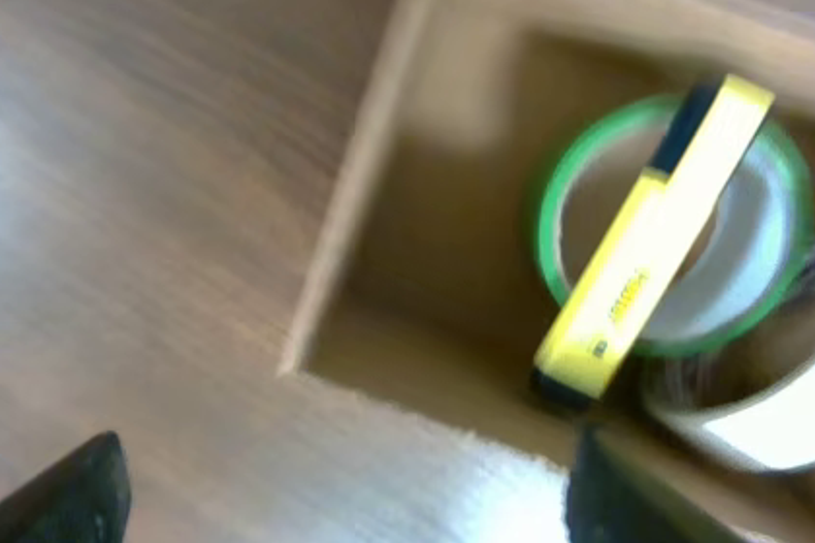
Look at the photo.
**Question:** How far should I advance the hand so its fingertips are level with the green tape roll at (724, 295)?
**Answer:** Looks like 11.5 cm.

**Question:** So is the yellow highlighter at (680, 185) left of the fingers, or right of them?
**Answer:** I'm going with right.

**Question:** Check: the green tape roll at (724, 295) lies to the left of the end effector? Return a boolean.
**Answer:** False

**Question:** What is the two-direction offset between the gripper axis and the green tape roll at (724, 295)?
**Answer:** It's 12.7 cm to the right and 3.7 cm down.

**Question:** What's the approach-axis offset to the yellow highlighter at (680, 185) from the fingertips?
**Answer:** 11.2 cm ahead.

